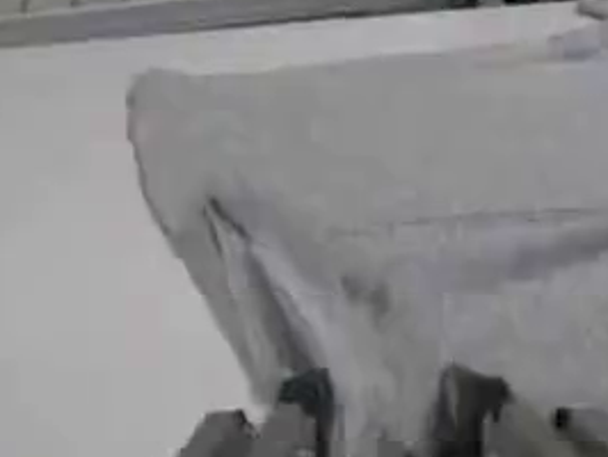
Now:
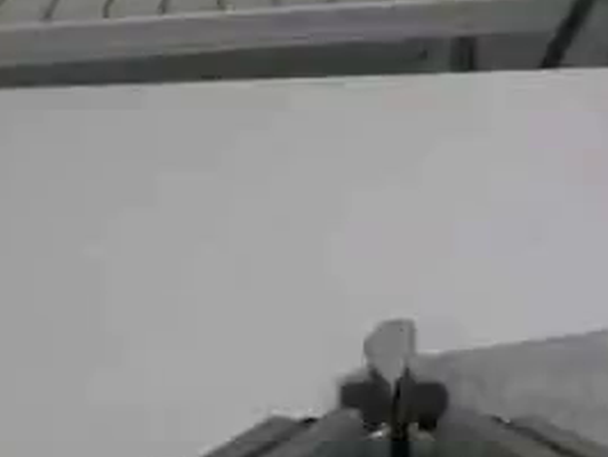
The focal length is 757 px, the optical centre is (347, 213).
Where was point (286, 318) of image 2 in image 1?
[144, 164]
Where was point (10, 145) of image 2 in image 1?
out of view
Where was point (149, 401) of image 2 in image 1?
[45, 209]
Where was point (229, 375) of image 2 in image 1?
[101, 194]
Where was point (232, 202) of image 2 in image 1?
[112, 107]
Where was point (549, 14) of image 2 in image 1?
out of view
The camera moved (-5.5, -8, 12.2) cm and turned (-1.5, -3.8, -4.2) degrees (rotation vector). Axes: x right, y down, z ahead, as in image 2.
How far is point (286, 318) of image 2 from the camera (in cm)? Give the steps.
Match in image 1: (144, 164)
Lens distortion: small
Without the rotation = (144, 164) rotated by (1.5, 3.8, 4.2) degrees = (201, 132)
Disparity in y = 132 - 318 = -186 px
Pixels from centre = 132 - 213 = -81 px
Depth = (focal length * move down - pixels from centre * move ahead) / disparity = (757 * (-8) - (-81) * 12.2) / (-186) = (-6056 - (-988.2)) / (-186) = -5067.8 / (-186) = 27.2 cm
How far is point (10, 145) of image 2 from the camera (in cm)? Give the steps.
Match in image 1: out of view, so can't triangulate
Depth by eye ~ 38.8 cm
